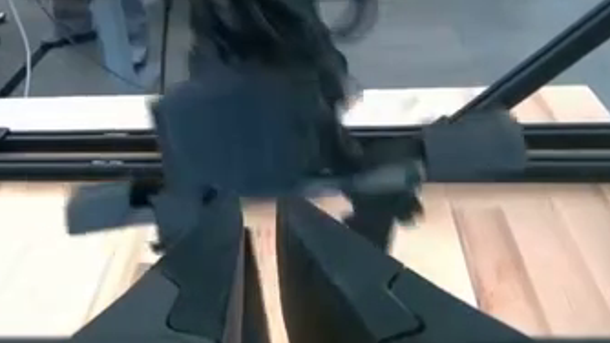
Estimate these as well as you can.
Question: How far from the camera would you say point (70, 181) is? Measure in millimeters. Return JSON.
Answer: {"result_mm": 615}

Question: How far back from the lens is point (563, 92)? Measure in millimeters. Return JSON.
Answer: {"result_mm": 749}

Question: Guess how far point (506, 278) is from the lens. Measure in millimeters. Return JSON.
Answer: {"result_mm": 513}

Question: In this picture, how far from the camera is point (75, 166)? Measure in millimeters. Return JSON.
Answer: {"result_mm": 614}

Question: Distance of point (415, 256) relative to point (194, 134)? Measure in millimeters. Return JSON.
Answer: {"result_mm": 373}

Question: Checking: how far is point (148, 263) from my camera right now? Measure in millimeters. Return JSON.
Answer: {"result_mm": 522}

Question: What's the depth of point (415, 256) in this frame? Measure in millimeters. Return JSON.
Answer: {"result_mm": 531}

